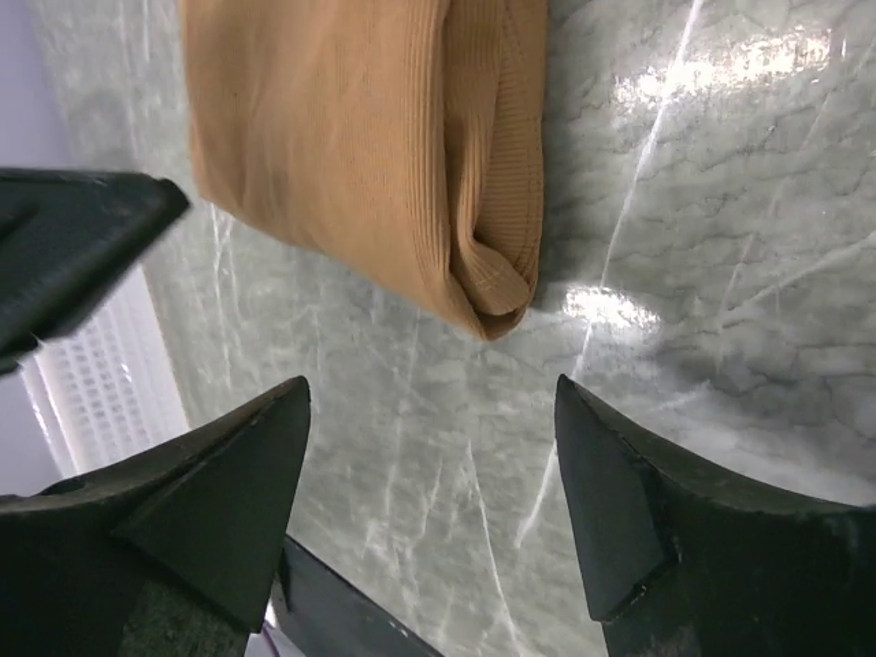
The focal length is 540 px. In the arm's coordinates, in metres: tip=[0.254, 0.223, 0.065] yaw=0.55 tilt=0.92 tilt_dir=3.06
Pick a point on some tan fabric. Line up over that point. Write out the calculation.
Tan fabric: at (366, 130)
Spot straight below the gripper: (551, 338)
Gap right in the picture ~ -0.037 m
Gap up in the picture ~ 0.067 m
Picture right, in the arm's axes = (cos(yaw), sin(yaw)) = (cos(0.55), sin(0.55)) = (0.853, 0.523)
Picture up, in the arm's axes = (-sin(yaw), cos(yaw)) = (-0.523, 0.853)
Move = gap right * picture right + gap up * picture up = -0.037 * (0.853, 0.523) + 0.067 * (-0.523, 0.853) = (-0.067, 0.038) m
New position = tip + move = (0.254, 0.223) + (-0.067, 0.038) = (0.187, 0.261) m
Distance to move = sqrt((-0.067)**2 + 0.038**2) = 0.077 m
Lined up already (within 0.02 m)? 0.077 >= 0.02, so no
